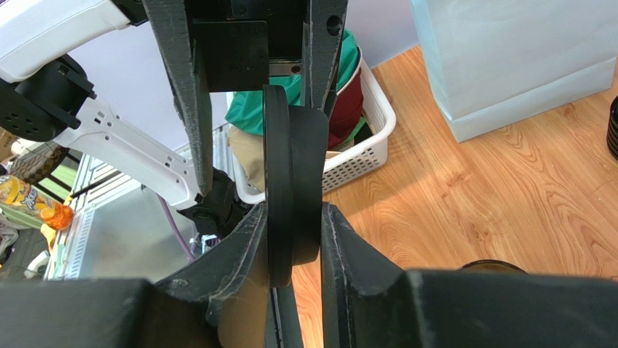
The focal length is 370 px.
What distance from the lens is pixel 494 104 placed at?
525 millimetres

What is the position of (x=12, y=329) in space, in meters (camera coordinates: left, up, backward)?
(0.025, -0.013, -0.031)

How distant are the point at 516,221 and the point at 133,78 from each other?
0.730 meters

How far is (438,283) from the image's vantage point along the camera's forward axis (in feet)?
0.114

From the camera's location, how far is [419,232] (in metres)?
0.530

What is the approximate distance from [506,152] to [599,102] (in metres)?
0.136

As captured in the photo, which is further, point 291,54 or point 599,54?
point 599,54

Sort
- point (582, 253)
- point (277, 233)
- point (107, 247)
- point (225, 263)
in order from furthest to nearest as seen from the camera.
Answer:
point (107, 247) → point (582, 253) → point (277, 233) → point (225, 263)

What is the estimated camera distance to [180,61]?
169mm

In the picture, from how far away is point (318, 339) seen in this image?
506 millimetres

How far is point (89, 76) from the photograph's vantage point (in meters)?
0.719

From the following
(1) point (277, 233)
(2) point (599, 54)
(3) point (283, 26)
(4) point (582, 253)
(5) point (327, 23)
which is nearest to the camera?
(1) point (277, 233)

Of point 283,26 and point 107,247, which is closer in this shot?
point 283,26

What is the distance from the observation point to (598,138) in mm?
497

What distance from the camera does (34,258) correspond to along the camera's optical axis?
2.426 metres

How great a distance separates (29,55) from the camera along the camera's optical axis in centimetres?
33.1

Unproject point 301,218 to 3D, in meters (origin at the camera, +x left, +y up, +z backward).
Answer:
(0.003, -0.016, -0.132)

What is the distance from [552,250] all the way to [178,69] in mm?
466

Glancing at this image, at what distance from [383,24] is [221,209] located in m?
0.473

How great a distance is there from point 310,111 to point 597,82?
1.812 feet

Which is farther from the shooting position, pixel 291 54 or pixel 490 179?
pixel 490 179

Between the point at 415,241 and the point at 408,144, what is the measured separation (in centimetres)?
17.6

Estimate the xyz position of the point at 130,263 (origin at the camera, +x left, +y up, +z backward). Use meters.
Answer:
(0.372, -0.186, -0.757)
